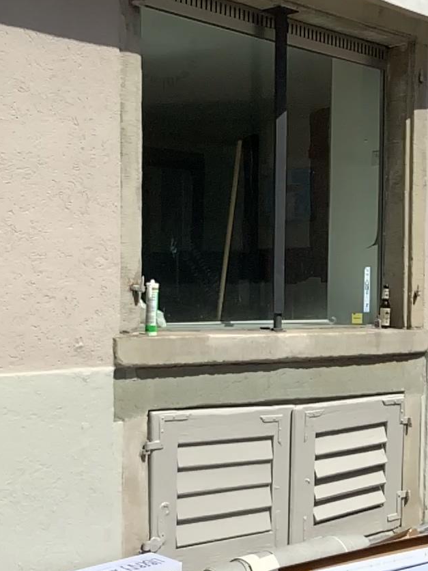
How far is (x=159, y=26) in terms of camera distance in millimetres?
4894

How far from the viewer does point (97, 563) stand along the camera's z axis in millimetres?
4332

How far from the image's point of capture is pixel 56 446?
13.9 ft

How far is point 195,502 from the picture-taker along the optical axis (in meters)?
4.80

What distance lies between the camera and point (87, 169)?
432 cm

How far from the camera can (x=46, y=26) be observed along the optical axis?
4.21 m

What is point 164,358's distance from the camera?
4643mm
